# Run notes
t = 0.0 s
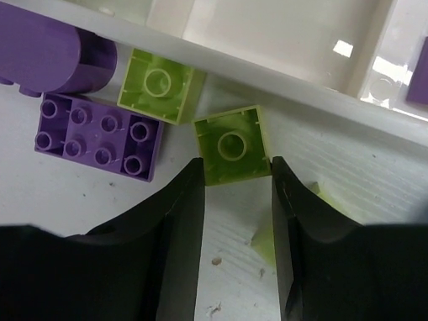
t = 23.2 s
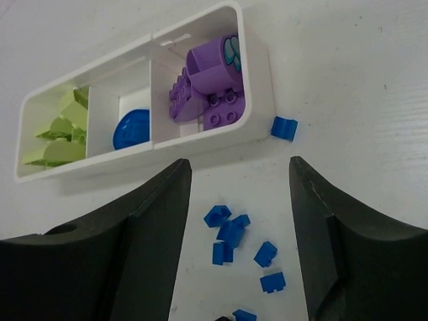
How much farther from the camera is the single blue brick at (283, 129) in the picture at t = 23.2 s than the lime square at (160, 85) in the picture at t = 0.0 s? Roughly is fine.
4 inches.
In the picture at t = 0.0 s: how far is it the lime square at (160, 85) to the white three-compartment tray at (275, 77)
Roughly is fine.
3 inches.
